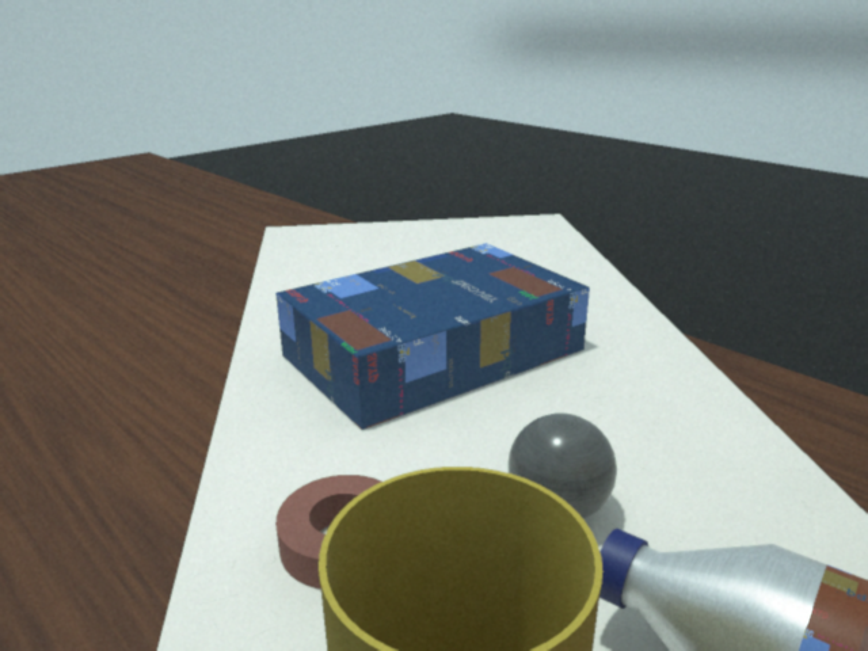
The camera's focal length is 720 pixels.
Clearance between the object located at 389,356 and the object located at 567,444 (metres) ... 0.10
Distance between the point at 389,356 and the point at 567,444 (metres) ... 0.14
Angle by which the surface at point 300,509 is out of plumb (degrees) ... 90
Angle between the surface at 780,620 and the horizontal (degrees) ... 35
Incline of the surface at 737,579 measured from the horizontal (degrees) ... 33
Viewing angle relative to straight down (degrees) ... 65
